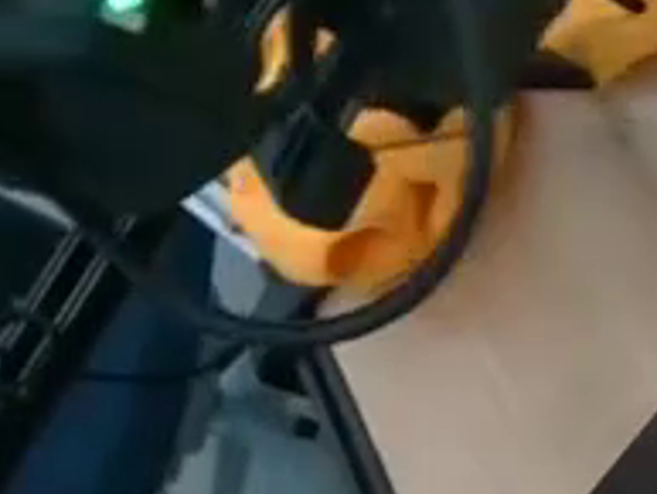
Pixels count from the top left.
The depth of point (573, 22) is 39.1 cm.
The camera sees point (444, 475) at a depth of 38.6 cm.
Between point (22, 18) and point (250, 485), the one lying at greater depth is point (250, 485).
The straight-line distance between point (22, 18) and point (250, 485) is 200.6 cm.
